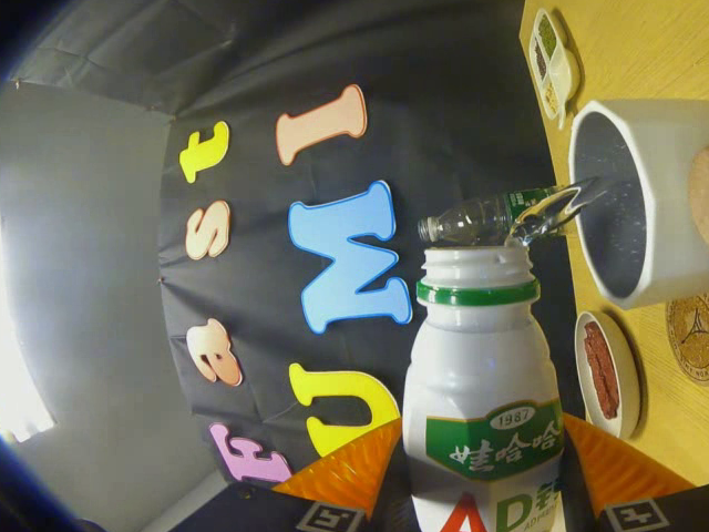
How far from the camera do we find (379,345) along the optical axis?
0.869m

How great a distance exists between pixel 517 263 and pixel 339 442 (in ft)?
3.332

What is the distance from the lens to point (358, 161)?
0.876 metres

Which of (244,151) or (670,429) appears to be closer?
(670,429)

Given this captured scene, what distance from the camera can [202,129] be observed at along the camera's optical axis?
1098 mm

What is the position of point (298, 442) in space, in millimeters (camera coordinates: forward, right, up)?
(999, -220, -602)

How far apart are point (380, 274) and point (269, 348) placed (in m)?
0.432

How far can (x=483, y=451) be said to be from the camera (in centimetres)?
8.7

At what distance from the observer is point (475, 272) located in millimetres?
96

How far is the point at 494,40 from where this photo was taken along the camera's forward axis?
2.271 feet

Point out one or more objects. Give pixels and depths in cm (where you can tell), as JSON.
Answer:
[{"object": "thin stream", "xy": [563, 205]}, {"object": "cup", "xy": [657, 194]}, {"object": "bottle", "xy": [485, 416], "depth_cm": 8.8}, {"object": "coaster", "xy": [702, 337], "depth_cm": 15.1}, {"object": "small dish", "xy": [607, 374]}]

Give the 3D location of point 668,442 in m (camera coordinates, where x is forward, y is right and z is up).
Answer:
(0.211, 0.281, -0.205)

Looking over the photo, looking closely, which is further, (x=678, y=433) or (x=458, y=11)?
(x=458, y=11)

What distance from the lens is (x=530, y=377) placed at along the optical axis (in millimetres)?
90

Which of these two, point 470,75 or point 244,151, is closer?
point 470,75

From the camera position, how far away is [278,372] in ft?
3.323

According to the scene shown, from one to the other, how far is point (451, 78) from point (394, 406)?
37.04 inches

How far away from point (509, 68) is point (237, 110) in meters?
0.803
